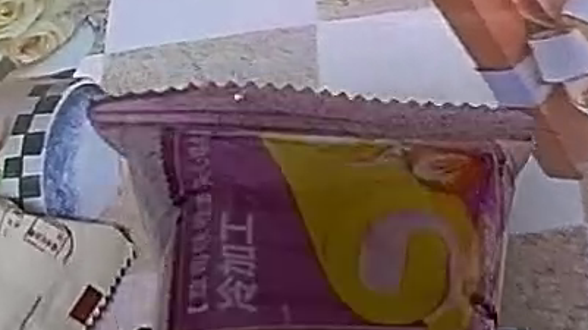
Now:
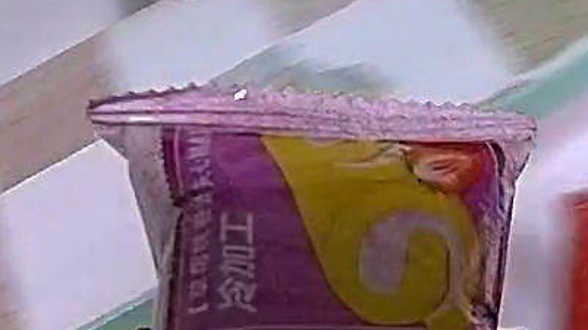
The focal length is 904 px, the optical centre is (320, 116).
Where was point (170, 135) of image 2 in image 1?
moved
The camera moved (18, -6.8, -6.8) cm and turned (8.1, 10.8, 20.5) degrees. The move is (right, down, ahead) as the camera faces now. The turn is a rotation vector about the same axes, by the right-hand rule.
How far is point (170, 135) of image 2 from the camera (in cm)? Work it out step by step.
Same point in image 1: it moved, so can't triangulate
Estimated depth ≈ 10.4 cm
